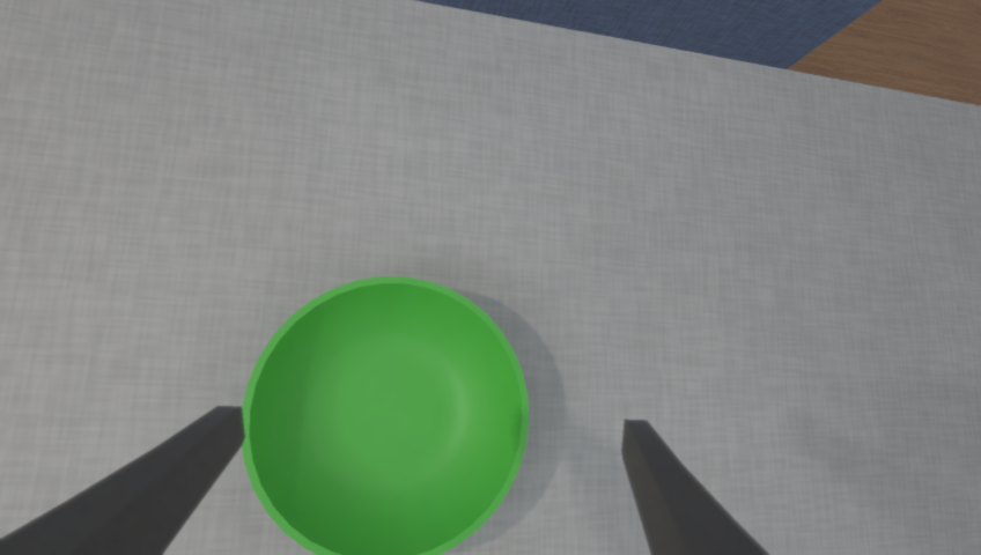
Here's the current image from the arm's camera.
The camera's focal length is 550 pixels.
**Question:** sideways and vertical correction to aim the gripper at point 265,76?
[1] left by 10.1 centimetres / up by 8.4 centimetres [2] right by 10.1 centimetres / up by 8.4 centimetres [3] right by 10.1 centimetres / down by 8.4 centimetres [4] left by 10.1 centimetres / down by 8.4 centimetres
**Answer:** [1] left by 10.1 centimetres / up by 8.4 centimetres

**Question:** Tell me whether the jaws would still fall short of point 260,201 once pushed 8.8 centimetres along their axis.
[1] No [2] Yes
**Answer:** [2] Yes

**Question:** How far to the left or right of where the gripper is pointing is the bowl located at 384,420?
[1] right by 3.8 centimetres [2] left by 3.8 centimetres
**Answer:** [2] left by 3.8 centimetres

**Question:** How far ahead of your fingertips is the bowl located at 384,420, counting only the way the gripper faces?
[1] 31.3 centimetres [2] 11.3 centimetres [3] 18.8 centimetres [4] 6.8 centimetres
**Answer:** [2] 11.3 centimetres

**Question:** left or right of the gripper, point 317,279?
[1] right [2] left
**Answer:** [2] left

